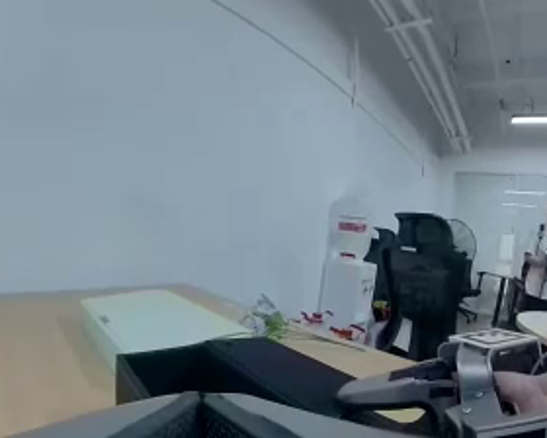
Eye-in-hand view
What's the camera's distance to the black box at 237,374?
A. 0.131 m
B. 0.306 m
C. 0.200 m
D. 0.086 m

B

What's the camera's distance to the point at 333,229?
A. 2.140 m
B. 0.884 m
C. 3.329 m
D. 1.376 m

A

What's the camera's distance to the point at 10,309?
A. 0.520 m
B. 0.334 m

A

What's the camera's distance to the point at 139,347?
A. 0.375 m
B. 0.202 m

A

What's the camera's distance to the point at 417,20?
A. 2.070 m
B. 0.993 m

A

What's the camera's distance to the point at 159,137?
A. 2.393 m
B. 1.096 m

B

